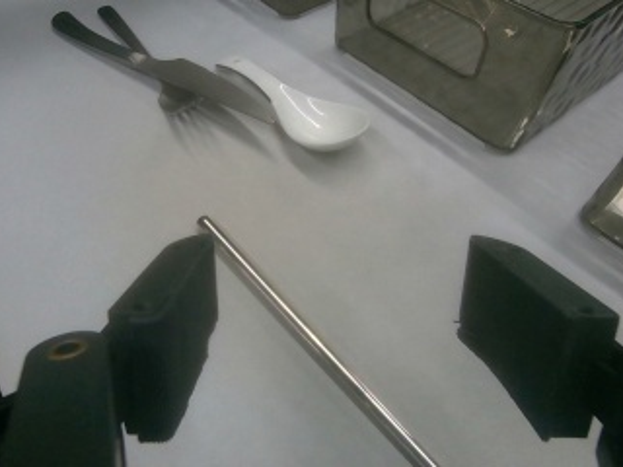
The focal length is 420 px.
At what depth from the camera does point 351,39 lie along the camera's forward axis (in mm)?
286

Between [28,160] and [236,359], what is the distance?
17.7 cm

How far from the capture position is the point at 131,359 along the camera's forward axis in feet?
0.218

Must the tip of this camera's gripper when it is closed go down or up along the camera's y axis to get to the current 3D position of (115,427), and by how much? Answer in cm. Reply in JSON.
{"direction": "down", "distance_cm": 1.7}

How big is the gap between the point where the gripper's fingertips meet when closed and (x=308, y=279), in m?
0.086

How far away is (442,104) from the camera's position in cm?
25.4

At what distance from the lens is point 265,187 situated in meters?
0.229

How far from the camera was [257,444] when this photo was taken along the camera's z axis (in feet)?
0.514

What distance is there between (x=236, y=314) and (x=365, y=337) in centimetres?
5.7

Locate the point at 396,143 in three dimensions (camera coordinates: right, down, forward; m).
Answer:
(0.049, -0.053, 0.249)

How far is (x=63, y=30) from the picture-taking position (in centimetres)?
31.4

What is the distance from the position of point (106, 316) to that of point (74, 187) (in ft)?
0.282

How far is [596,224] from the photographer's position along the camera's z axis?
20.8 centimetres

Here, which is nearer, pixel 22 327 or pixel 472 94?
pixel 22 327

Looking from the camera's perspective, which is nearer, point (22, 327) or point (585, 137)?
point (22, 327)

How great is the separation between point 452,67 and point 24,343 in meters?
0.251

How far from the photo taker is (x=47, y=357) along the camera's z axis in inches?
2.45

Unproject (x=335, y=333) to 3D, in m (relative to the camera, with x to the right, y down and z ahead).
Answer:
(0.010, 0.043, 0.182)

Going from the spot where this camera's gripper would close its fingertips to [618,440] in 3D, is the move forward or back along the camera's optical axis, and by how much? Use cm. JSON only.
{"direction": "back", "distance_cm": 4.8}

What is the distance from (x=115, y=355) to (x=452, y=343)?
14.7cm

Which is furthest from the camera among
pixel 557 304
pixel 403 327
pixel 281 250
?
pixel 281 250

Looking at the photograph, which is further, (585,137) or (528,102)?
(585,137)

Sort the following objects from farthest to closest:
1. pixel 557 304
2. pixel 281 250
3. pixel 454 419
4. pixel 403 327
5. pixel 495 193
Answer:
pixel 495 193 → pixel 281 250 → pixel 403 327 → pixel 454 419 → pixel 557 304

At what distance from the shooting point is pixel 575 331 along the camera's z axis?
0.225 ft

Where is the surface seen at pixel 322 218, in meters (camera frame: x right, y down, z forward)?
(0.005, -0.007, 0.217)

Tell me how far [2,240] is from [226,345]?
0.433 feet

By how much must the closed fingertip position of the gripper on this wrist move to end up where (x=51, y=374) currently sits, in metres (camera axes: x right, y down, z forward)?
(-0.043, 0.013, -0.054)
